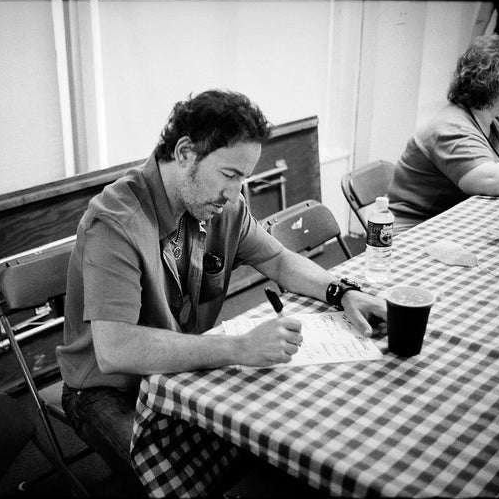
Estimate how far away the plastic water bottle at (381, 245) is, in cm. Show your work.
Endpoints: (381, 196), (377, 283)
Physical size: about 28.4 cm
Size in pixels = sqrt((381 - 377)^2 + (283 - 196)^2) = 87 px
Focal length: about 600 px
Distance = focal length * physical size / size in pixels = 600 * 28.4 / 87 = 195.9 cm
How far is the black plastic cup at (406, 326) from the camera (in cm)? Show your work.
Endpoints: (409, 285), (409, 357)
Physical size: about 17.7 cm
Size in pixels = 357 - 285 = 72 px
Distance = focal length * physical size / size in pixels = 600 * 17.7 / 72 = 147.5 cm
